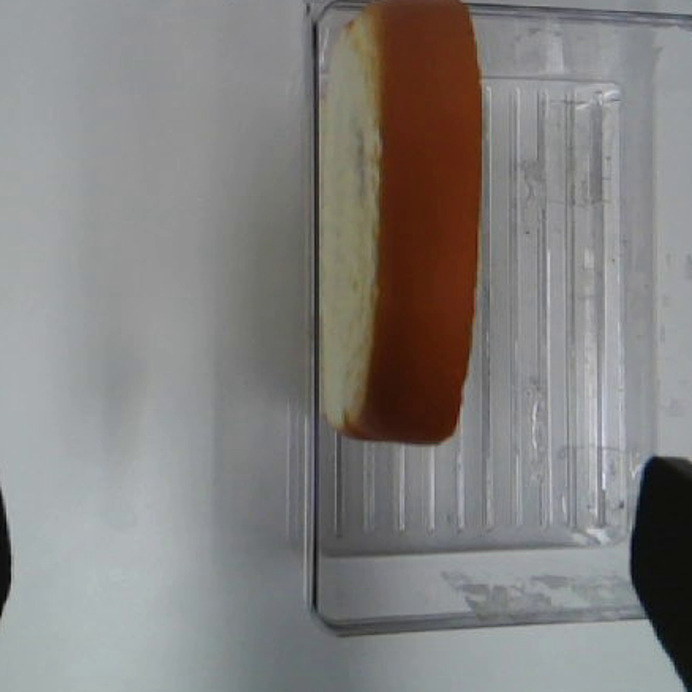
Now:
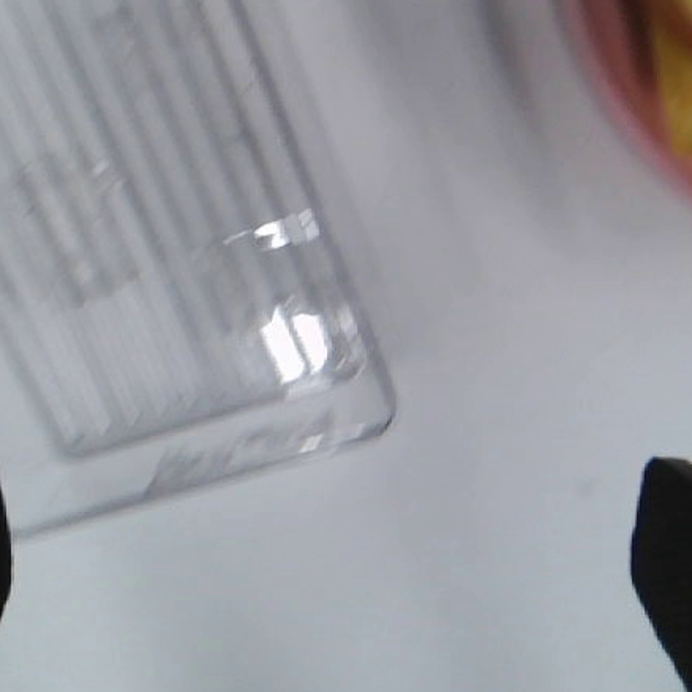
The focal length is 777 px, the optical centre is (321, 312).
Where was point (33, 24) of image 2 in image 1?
hidden
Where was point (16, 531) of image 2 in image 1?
[234, 611]
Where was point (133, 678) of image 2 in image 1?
out of view
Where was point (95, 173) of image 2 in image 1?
hidden
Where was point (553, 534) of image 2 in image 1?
out of view
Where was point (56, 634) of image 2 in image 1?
out of view
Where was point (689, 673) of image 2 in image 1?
on the gripper
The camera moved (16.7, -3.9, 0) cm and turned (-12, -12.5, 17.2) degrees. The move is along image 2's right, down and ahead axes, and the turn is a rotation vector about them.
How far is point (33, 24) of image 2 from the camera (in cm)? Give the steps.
Match in image 1: hidden, so can't triangulate
Depth by eye: about 25.2 cm
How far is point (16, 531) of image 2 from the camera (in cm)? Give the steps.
Match in image 1: (234, 611)
Lens distortion: small
Without the rotation = (234, 611) rotated by (12, 12.5, -17.2) degrees = (467, 426)
Disparity in x = 467 - 16 = 451 px
Pixels from centre = 467 - 321 = 146 px
Depth = (focal length * move right - pixels from centre * move ahead) / disparity = (777 * 16.7 - 146 * 0) / 451 = (12975.9 - 0) / 451 = 12975.9 / 451 = 28.8 cm
